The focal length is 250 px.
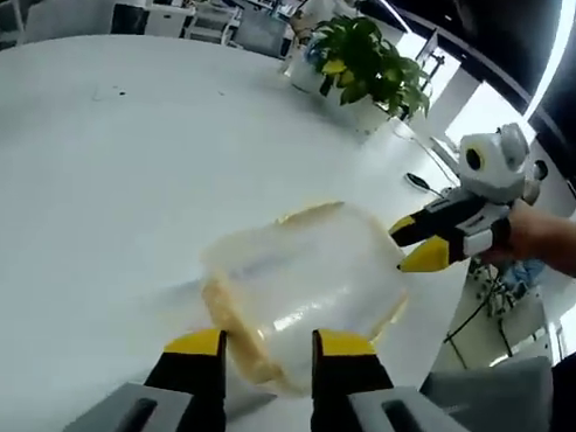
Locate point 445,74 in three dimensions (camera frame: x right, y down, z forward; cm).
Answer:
(388.4, -340.6, 435.5)

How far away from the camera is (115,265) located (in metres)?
0.16

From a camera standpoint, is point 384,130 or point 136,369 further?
point 384,130

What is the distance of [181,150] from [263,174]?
0.378 feet

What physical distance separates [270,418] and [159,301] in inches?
4.95

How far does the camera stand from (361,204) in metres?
0.41

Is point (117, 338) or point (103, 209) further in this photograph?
point (103, 209)

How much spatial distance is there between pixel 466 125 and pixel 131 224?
640.6 centimetres

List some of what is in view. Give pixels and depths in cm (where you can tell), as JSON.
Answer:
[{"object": "clear plastic food container", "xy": [305, 284]}, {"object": "potted plant", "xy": [363, 62], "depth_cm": 54.2}, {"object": "white table", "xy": [54, 185]}]

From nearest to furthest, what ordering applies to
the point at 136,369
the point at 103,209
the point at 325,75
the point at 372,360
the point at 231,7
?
1. the point at 372,360
2. the point at 136,369
3. the point at 103,209
4. the point at 325,75
5. the point at 231,7

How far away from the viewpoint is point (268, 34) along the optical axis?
2014mm

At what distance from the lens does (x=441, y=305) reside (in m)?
0.34

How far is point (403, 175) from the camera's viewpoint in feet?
2.12

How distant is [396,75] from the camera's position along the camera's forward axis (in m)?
0.53

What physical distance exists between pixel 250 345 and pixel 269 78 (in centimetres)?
76.3

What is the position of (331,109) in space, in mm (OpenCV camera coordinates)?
(134, -323, 695)

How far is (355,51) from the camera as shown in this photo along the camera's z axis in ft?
1.75

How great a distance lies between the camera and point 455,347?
146.4 cm
